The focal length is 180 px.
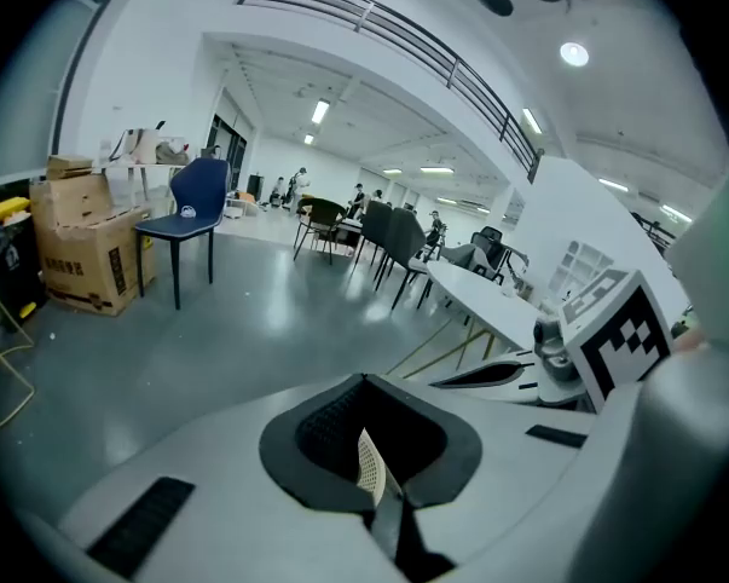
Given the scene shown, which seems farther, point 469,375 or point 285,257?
point 285,257

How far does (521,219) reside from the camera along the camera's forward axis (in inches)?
132.71

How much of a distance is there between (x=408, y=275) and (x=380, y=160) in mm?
4861

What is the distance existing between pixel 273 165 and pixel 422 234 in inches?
224.72

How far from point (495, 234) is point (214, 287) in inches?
134.09

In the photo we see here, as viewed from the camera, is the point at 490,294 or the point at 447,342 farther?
the point at 447,342

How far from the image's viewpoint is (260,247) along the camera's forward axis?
1917 millimetres

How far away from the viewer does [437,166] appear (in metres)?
4.051

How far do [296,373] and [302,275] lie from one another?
3.479ft

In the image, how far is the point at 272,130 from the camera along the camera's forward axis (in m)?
3.924

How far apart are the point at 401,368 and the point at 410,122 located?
418.9cm

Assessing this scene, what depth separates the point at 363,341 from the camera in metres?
1.154

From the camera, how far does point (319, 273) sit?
182.2 centimetres

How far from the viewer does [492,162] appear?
253.0 cm

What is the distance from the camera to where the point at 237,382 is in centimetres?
63.2

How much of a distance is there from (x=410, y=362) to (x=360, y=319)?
1.526 feet

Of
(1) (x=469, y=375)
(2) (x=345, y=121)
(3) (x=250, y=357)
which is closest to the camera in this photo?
(1) (x=469, y=375)

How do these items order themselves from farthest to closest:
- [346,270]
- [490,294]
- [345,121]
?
[345,121], [346,270], [490,294]

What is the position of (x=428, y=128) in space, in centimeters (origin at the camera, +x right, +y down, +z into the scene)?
(127.6, -318.8, 271.4)

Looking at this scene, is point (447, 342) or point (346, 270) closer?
point (447, 342)

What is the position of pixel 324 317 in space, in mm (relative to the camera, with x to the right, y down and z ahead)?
(-274, 180, 1235)

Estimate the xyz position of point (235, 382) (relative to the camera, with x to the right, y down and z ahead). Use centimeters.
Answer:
(-53.6, 38.8, 62.7)

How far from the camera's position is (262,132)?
3883 millimetres
